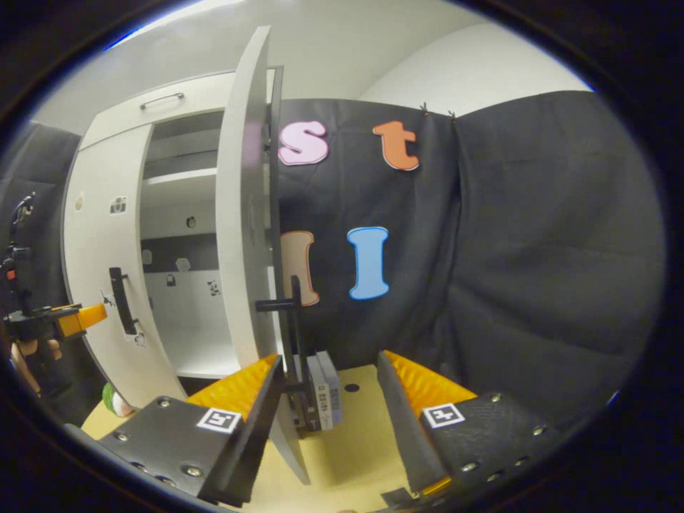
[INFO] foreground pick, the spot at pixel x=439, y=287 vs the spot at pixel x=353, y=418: The spot at pixel x=353, y=418.
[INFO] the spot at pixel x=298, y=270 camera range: 57cm.
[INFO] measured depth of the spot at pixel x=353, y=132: 58cm.
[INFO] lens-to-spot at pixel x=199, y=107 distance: 22cm.
